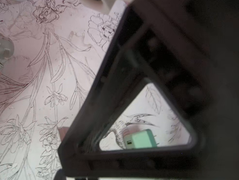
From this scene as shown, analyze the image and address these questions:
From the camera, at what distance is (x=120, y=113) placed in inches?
3.94

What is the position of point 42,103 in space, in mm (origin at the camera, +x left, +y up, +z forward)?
(120, -20, 236)

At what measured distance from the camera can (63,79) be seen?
272mm

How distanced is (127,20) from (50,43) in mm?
260

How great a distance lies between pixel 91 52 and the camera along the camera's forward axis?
334mm

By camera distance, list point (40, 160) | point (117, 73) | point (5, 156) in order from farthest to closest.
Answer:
point (40, 160)
point (5, 156)
point (117, 73)

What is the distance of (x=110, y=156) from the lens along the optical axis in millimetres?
72

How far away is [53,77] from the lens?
26.2 centimetres

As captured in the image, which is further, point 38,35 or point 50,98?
point 38,35

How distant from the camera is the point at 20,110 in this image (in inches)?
8.38

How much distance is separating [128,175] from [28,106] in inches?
8.17

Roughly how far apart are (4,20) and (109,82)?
0.924ft

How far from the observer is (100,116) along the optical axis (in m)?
0.08

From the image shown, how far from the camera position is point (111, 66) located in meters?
0.07

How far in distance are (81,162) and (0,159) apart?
171 millimetres

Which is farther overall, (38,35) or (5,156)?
(38,35)

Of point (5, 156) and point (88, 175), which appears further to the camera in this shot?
point (5, 156)

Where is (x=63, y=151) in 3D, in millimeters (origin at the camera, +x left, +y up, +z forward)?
(31, -31, 85)

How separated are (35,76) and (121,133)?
0.18 metres

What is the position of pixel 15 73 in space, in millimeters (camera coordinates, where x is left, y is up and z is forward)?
(161, 24, 226)

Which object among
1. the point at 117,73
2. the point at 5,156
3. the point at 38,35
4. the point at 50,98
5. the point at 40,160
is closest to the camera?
the point at 117,73

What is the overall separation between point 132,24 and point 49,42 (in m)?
0.26

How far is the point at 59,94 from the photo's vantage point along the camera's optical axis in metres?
0.26
